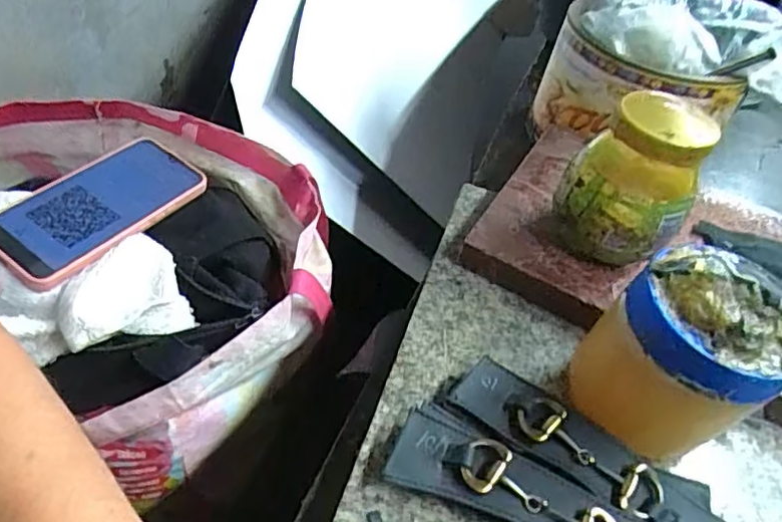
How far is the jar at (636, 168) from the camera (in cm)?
37.1
